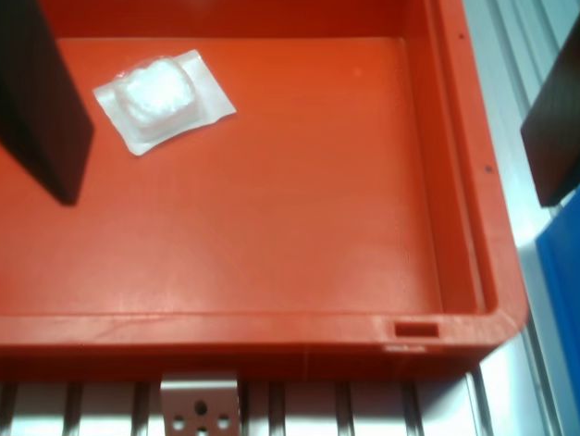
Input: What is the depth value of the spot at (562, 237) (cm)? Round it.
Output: 35 cm.
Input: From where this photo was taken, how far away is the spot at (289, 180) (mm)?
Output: 405 mm.
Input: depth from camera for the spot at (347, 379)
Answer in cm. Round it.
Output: 33 cm.
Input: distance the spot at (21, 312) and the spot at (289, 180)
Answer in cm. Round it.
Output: 19 cm.
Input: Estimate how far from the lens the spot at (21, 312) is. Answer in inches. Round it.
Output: 14 in.
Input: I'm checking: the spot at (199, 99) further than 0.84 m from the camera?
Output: No.
